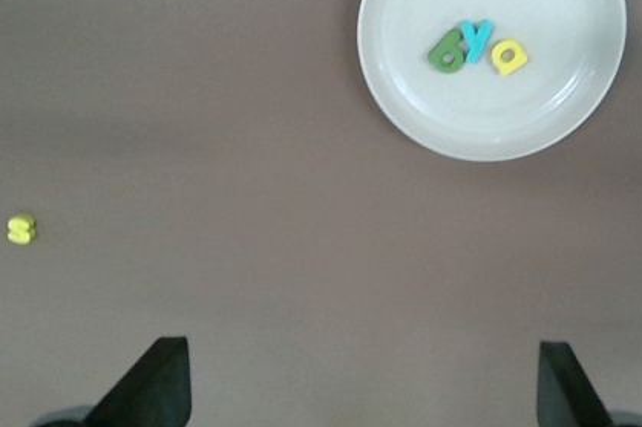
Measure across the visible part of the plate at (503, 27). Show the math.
True span ≈ 19.7 cm
Edges: (357, 27), (624, 27)
Span in pixels = 624 − 357 = 267 px
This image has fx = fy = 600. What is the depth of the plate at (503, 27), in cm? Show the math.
Depth = focal length × true span ÷ span in pixels = 600 × 19.7 ÷ 267 = 44.3 cm
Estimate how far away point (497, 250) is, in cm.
53.0
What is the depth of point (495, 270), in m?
0.54
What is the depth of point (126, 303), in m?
0.56
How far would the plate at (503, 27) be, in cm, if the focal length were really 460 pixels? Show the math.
Depth = focal length × true span ÷ span in pixels = 460 × 19.7 ÷ 267 = 33.9 cm
